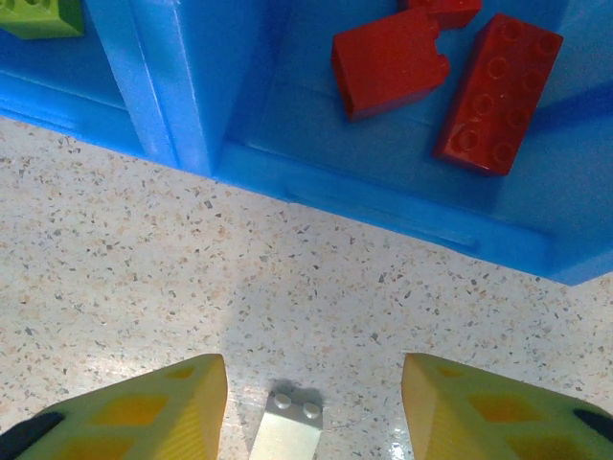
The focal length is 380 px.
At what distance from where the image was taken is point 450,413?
0.063 meters

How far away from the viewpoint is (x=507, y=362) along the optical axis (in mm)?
199

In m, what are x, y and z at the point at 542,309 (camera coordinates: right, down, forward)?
(0.123, 0.039, 0.195)

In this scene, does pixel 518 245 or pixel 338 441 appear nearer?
pixel 518 245

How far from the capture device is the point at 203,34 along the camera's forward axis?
9.3cm

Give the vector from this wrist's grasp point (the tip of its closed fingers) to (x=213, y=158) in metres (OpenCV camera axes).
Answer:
(-0.034, -0.061, 0.037)

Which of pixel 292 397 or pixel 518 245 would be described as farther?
pixel 292 397

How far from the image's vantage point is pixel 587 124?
138 mm

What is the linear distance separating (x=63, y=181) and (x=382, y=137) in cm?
16.7

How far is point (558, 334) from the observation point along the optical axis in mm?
196

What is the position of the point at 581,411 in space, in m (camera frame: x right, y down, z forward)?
(0.046, 0.030, 0.062)

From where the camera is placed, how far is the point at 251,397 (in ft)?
0.672

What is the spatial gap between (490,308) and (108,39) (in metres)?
0.199

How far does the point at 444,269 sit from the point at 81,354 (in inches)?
7.96

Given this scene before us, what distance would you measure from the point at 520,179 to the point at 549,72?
0.047 metres

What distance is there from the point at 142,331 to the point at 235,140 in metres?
0.121

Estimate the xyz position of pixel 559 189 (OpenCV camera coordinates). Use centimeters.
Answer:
(9.6, -1.7, 14.1)

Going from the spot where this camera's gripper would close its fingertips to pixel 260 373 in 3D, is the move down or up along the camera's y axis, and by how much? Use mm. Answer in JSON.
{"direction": "down", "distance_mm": 41}

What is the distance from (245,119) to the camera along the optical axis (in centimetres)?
15.9

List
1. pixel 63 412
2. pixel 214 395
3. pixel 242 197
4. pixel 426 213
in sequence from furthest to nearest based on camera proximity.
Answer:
pixel 242 197 > pixel 426 213 > pixel 214 395 > pixel 63 412

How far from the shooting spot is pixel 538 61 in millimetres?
160

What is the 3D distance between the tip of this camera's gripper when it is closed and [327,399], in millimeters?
124

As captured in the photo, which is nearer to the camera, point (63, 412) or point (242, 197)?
point (63, 412)

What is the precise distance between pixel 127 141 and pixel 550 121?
0.173m

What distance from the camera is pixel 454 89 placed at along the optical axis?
0.182 meters

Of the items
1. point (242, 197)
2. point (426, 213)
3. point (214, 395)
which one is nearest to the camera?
point (214, 395)

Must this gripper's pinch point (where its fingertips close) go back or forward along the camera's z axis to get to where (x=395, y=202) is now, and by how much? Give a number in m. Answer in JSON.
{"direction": "forward", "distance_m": 0.044}
